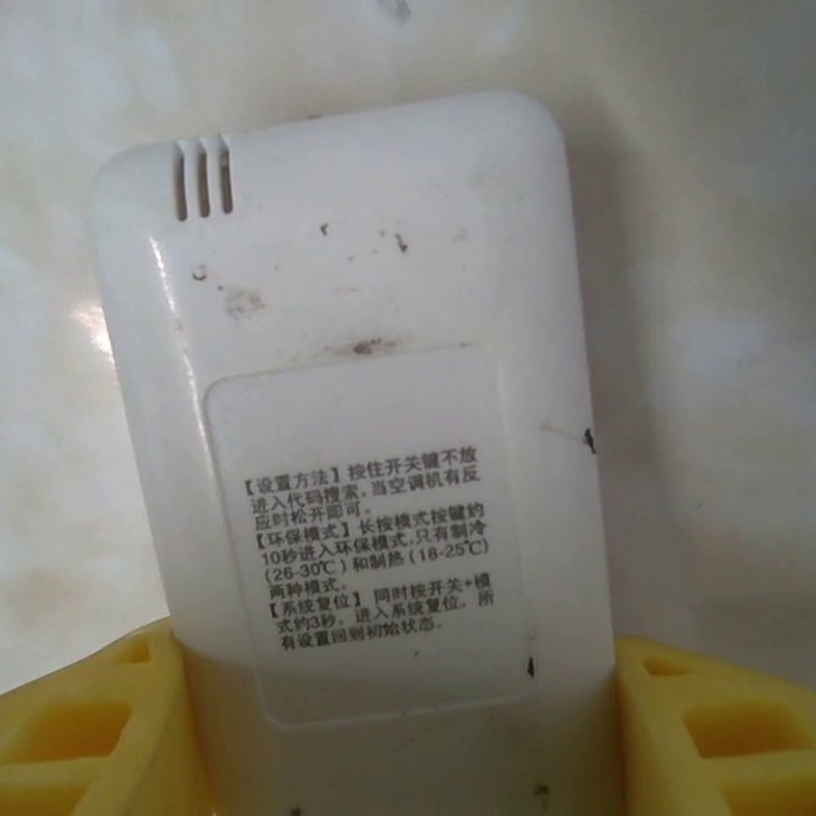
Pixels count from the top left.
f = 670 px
I can touch the remote at pixel (354, 391) with my fingertips by moving 0.4 centimeters to the left, 4.3 centimeters up and 0.2 centimeters back.
